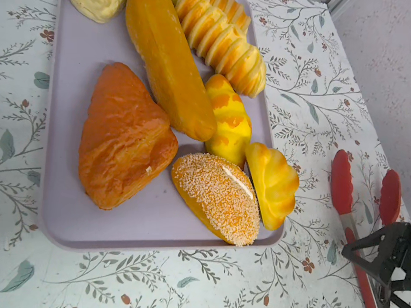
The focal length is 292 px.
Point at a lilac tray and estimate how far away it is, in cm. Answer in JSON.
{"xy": [78, 42], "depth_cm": 32.3}
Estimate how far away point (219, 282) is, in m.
0.31
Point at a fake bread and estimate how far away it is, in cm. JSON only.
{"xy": [164, 47], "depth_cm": 30.4}
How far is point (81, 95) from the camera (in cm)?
30.5
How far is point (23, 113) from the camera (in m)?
0.28
